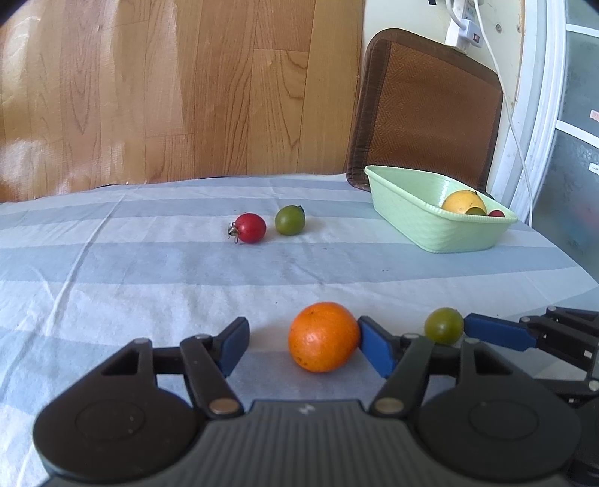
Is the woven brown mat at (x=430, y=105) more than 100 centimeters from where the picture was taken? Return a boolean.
false
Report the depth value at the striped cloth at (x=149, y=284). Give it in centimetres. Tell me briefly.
The depth is 18.9 centimeters.
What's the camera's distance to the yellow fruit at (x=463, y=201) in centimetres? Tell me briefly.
Approximately 29.2 centimeters.
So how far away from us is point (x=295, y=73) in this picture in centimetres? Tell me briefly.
About 38.2 centimeters from the camera.
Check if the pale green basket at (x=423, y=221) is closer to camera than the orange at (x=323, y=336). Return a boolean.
false
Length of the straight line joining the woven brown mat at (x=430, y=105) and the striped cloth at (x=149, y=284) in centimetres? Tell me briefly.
roughly 53.5 centimeters
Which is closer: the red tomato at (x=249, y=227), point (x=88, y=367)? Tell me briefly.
Point (x=88, y=367) is nearer.
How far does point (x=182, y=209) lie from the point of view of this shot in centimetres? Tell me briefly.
Around 30.5 centimeters.
